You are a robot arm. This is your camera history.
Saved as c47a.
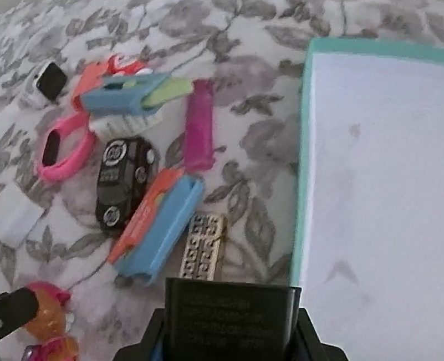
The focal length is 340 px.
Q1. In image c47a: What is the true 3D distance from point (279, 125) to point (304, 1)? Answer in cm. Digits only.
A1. 15.4

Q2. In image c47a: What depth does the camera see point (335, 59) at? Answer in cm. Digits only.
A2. 23.8

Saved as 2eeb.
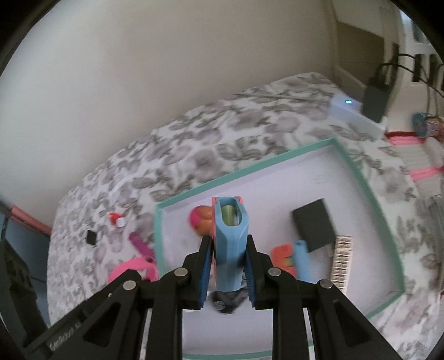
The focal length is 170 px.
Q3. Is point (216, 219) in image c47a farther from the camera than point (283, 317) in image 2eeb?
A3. Yes.

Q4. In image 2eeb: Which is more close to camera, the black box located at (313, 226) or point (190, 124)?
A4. black box located at (313, 226)

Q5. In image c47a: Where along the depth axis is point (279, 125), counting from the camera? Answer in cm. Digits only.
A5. 23.7

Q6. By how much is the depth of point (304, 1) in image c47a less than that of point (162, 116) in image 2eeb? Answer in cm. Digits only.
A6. 14.1

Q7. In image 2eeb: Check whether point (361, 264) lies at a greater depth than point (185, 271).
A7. Yes.

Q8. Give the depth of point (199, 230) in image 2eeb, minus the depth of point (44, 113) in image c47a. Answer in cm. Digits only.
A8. -10.8

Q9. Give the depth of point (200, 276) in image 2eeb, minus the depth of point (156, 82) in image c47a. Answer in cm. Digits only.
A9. -13.8

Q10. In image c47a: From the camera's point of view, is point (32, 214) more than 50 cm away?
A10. No.

